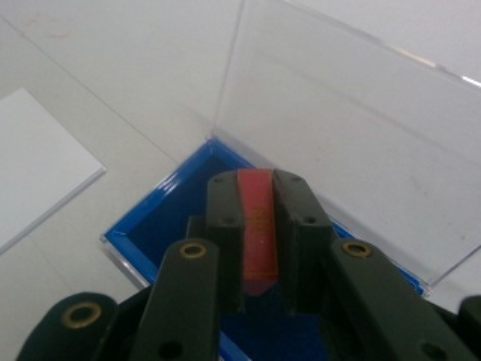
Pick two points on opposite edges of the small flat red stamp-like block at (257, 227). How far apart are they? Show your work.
Real size ≈ 4.2 cm
Opposite edges: (254, 168), (261, 293)
Size in pixels = √((261 − 254)² + (293 − 168)²) = 125 px
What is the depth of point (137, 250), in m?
0.161
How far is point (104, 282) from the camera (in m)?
0.169
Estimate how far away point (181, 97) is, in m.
0.234
